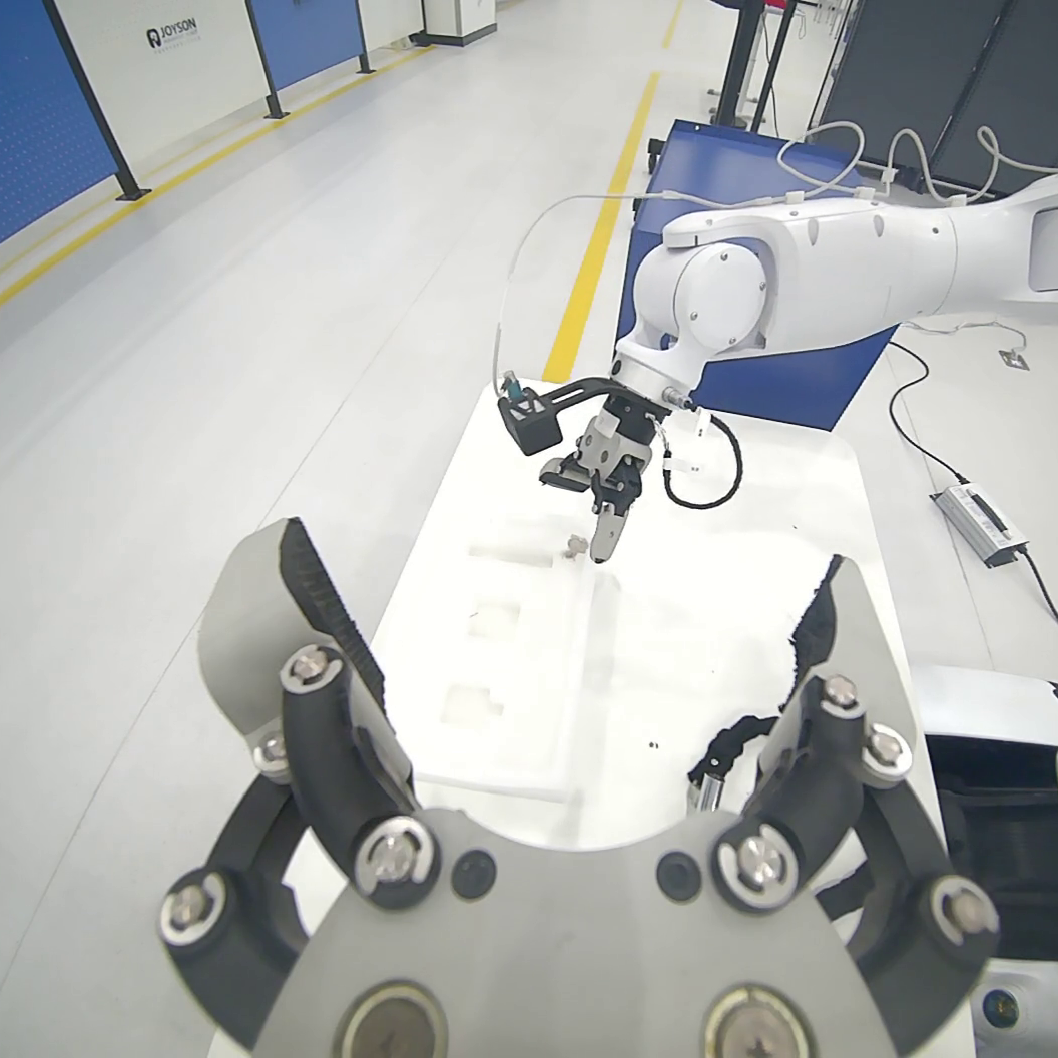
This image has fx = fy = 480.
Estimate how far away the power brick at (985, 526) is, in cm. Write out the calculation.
Physical size ≈ 29.0 cm
Edge pixels: (951, 486), (1014, 561)
Size in the image = √((1014 - 951)² + (561 - 486)²) = 98 px
Depth = focal length · physical size / size in the image = 480 · 29.0 / 98 = 142.0 cm
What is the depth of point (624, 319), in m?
0.761
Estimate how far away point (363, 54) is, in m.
3.874
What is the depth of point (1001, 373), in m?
2.065
